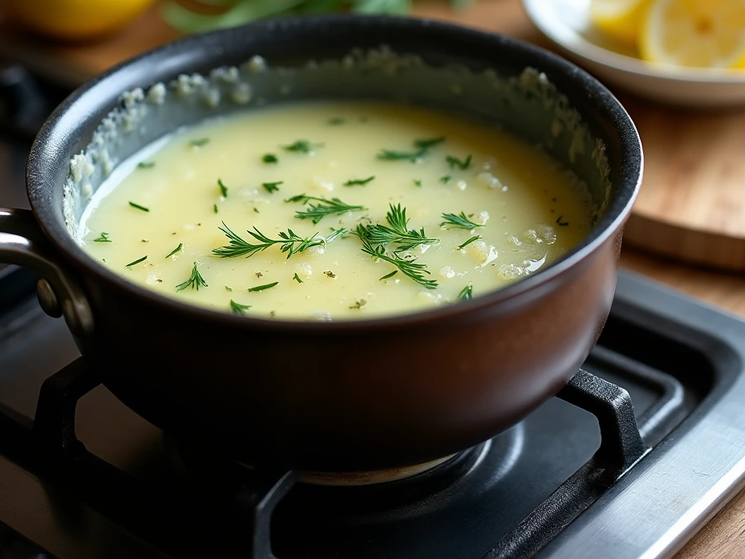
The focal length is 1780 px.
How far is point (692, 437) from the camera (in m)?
0.533
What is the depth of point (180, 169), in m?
0.581
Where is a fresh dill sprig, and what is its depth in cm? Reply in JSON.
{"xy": [265, 242], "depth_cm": 53.9}
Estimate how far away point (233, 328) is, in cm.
46.8
